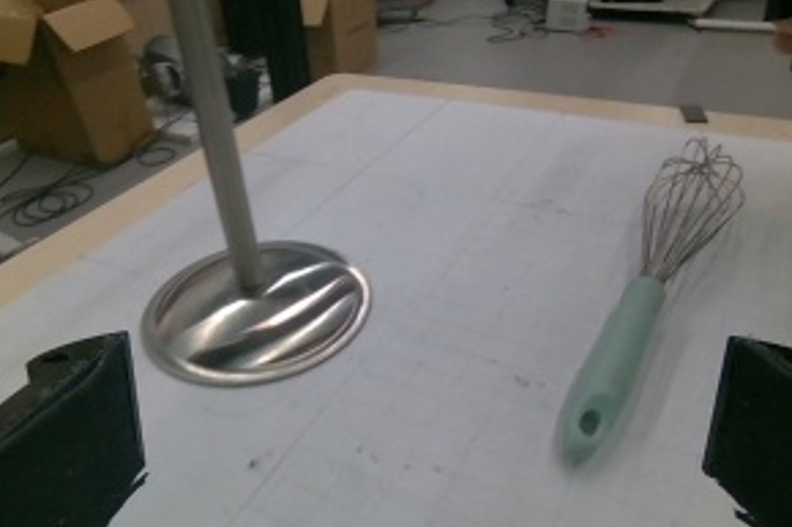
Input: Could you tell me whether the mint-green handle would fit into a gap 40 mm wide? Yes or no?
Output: Yes.
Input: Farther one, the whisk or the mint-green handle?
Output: whisk
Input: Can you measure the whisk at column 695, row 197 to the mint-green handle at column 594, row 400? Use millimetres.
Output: 266
